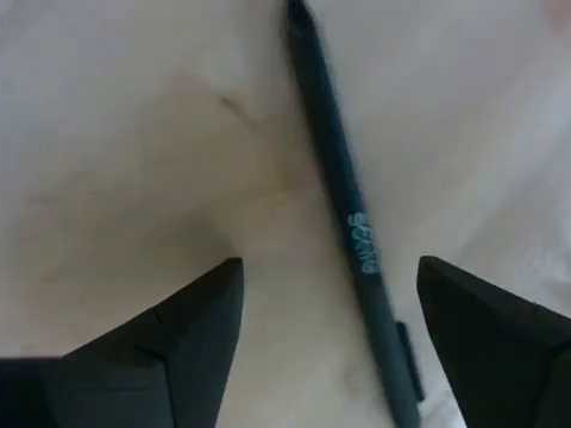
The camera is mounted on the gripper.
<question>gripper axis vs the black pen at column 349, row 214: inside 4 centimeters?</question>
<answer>yes</answer>
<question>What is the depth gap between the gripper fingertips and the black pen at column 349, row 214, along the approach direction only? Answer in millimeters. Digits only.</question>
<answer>15</answer>
